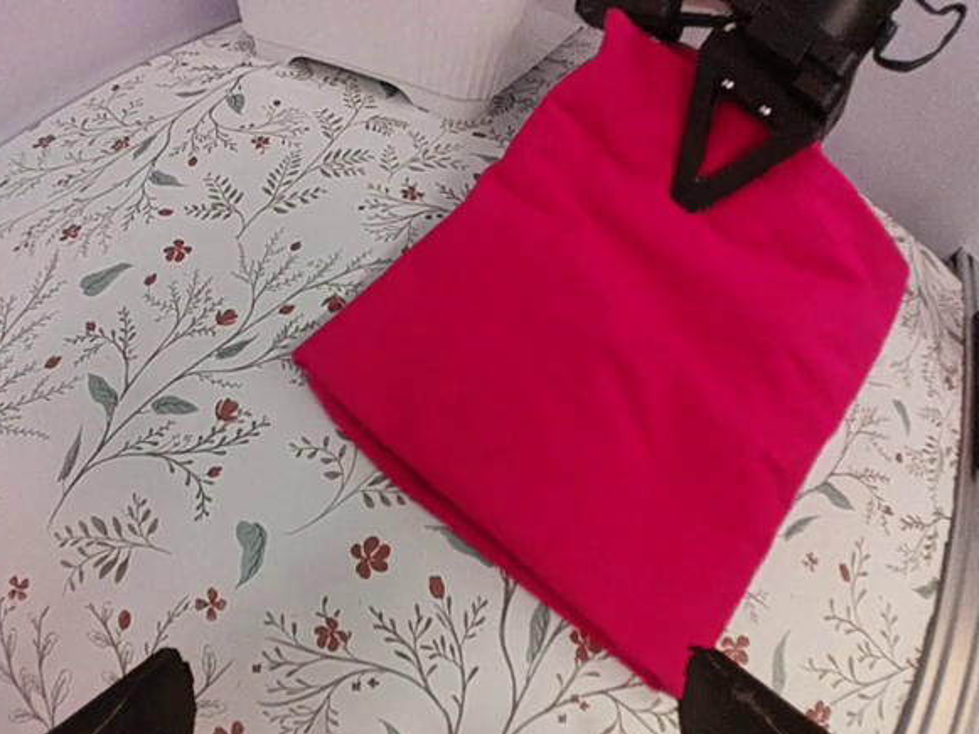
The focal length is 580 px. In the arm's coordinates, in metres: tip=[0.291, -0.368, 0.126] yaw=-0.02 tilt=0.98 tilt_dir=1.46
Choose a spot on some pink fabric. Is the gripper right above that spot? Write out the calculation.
Pink fabric: pixel (605, 377)
Going straight down, the gripper lands at: (394, 693)
Offset right in the picture ≈ 0.089 m
Offset up in the picture ≈ 0.131 m
Picture right, in the arm's axes = (cos(yaw), sin(yaw)) = (cos(-0.02), sin(-0.02)) = (1.000, -0.020)
Picture up, in the arm's axes = (-sin(yaw), cos(yaw)) = (0.020, 1.000)
Move = offset right × picture right + offset up × picture up = 0.089 × (1.000, -0.020) + 0.131 × (0.020, 1.000) = (0.092, 0.129) m
Target = tip + move = (0.291, -0.368) + (0.092, 0.129) = (0.383, -0.239) m
Distance to move = √(0.092² + 0.129²) = 0.158 m
Lined up (within 0.02 m)? 0.158 ≥ 0.02, so no
